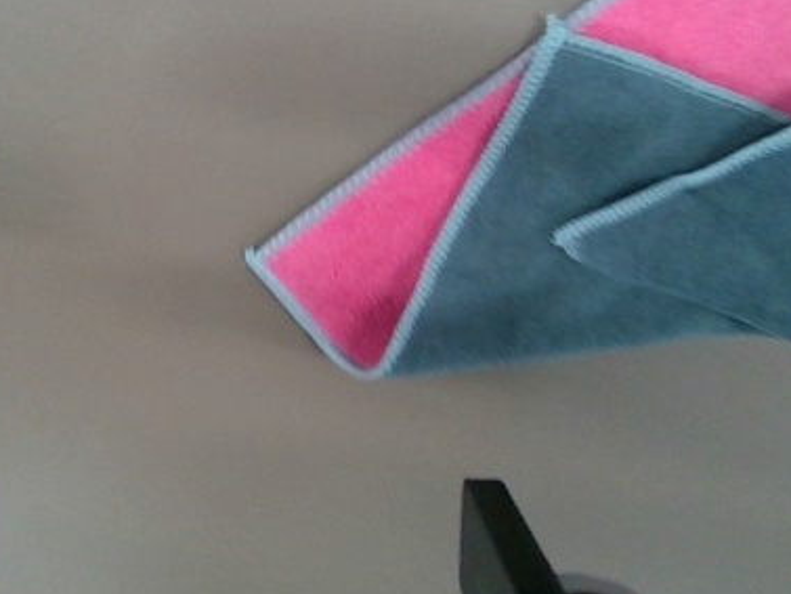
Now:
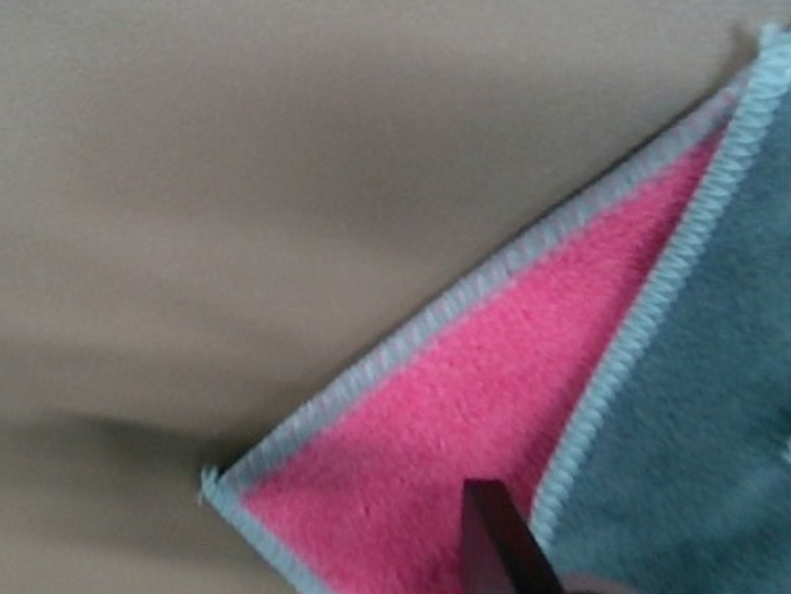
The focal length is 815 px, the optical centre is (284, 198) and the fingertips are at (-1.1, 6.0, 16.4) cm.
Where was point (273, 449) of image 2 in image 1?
[285, 236]
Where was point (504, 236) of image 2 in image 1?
[413, 121]
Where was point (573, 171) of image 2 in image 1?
[452, 86]
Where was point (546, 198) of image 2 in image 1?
[437, 101]
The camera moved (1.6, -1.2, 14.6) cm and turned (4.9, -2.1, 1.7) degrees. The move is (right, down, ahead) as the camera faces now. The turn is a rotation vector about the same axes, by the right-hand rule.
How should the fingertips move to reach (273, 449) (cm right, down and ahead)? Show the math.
Same point in image 1: (285, 236)
Lens distortion: small
Corrected for the turn = (285, 236) rotated by (-4.9, 2.1, -1.7) degrees = (317, 306)
Disparity in y = 306 − 449 = -143 px
Pixels from centre = 306 − 198 = 108 px
Depth = (focal length × move down − pixels from centre × move ahead) / disparity = (815 × (-1.2) − 108 × 14.6) / (-143) = (-978 − 1576.8) / (-143) = -2554.8 / (-143) = 17.9 cm
Right of the camera = (x − centre x) × depth / focal length = (273 − 284) × 17.9 / 815 = -0.2 cm
Down from the camera = (y − centre y) × depth / focal length = (449 − 198) × 17.9 / 815 = 5.5 cm
From the fingertips = (right, down, depth) − fingertips = (-0.2, 5.5, 17.9) − (-1.1, 6.0, 16.4) = (0.9, -0.5, 1.5) cm
Would the fingertips close on that exact spot? no
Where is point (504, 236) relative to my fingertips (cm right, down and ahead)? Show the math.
Same point in image 1: (413, 121)
Lens distortion: small
Corrected for the turn = (413, 121) rotated by (-4.9, 2.1, -1.7) degrees = (442, 186)
Disparity in x = 442 − 504 = -62 px
Pixels from centre = 442 − 284 = 158 px
Depth = (focal length × move right − pixels from centre × move ahead) / disparity = (815 × 1.6 − 158 × 14.6) / (-62) = (1304 − 2306.8) / (-62) = -1002.8 / (-62) = 16.2 cm
Right of the camera = (x − centre x) × depth / focal length = (504 − 284) × 16.2 / 815 = 4.4 cm
Down from the camera = (y − centre y) × depth / focal length = (236 − 198) × 16.2 / 815 = 0.8 cm
From the fingertips = (right, down, depth) − fingertips = (4.4, 0.8, 16.2) − (-1.1, 6.0, 16.4) = (5.5, -5.2, -0.2) cm
Would the fingertips close on that exact spot? no
